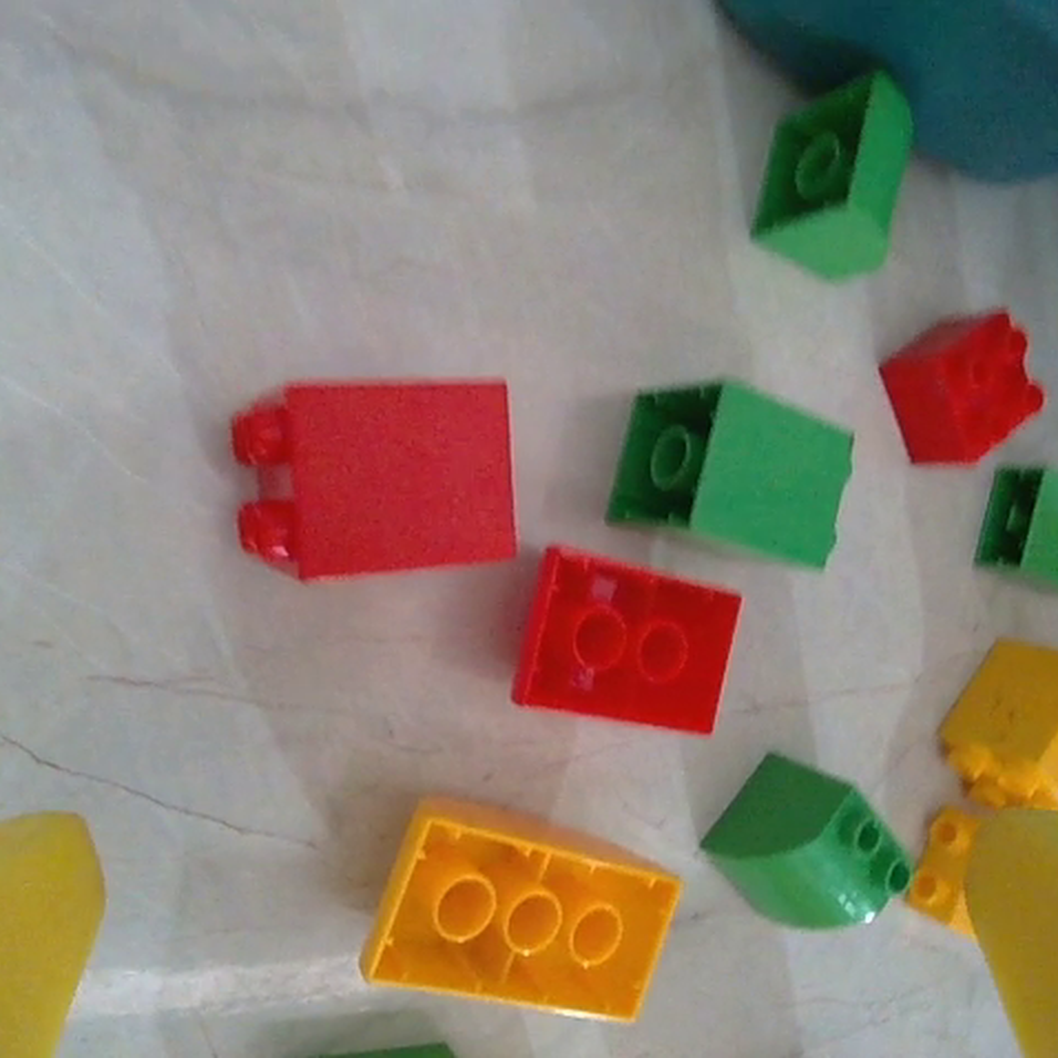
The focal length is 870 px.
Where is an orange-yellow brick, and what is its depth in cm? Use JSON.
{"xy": [521, 910], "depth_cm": 17.6}
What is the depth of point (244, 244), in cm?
16.0
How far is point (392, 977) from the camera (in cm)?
15.7
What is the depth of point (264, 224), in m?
0.16
